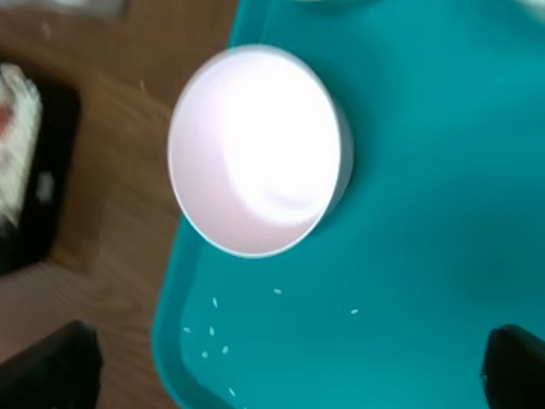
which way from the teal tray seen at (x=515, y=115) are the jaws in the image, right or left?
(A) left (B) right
A

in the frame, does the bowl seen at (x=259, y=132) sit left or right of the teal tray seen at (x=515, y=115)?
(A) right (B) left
B

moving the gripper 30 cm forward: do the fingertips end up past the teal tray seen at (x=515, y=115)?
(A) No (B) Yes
B

